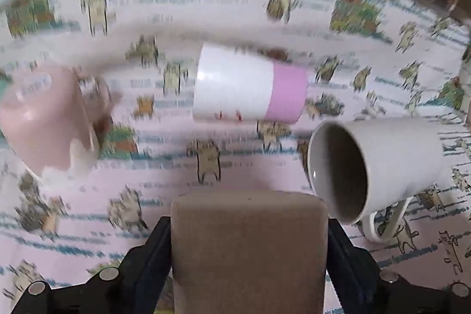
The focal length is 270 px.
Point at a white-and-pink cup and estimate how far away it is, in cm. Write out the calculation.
Location: (248, 85)
Opposite edges: (195, 80), (305, 102)
Span in the image = √((305 − 195)² + (102 − 80)²) = 112 px
Real span ≈ 10.6 cm
Distance = focal length × real span ÷ span in the image = 270 × 10.6 ÷ 112 = 25.6 cm
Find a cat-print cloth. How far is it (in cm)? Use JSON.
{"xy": [31, 254], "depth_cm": 15.9}
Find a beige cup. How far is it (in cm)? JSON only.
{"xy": [248, 292], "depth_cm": 8.6}
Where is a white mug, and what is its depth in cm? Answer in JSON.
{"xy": [374, 163], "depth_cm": 16.9}
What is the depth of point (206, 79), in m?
0.23
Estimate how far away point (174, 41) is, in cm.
27.0
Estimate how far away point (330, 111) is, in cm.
32.4
